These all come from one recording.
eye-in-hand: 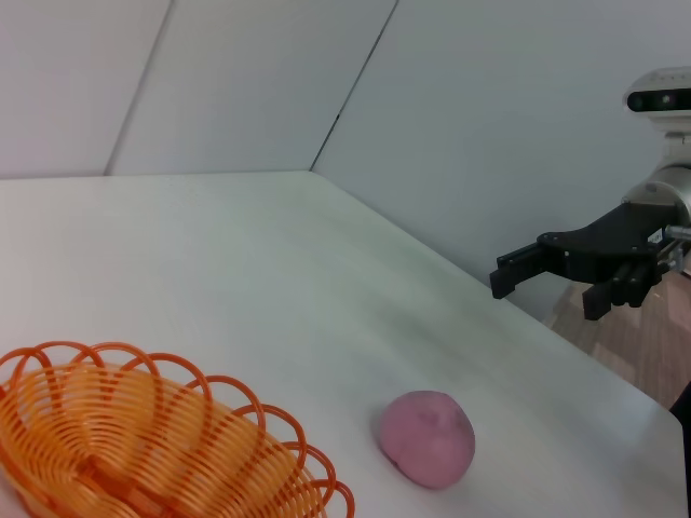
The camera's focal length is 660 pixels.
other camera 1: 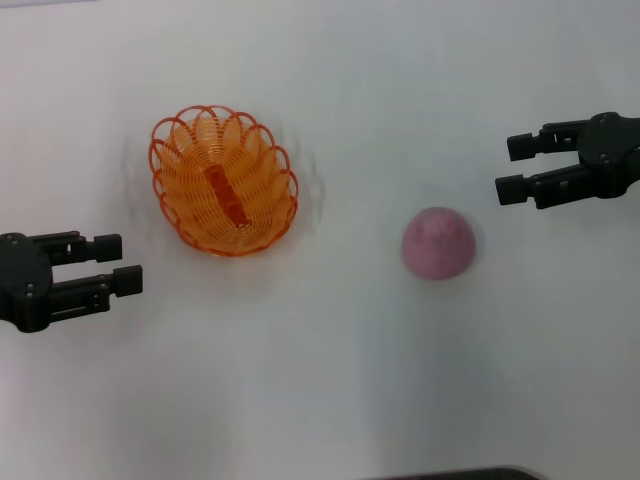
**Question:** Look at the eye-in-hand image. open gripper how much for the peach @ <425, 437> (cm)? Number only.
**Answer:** 6.3

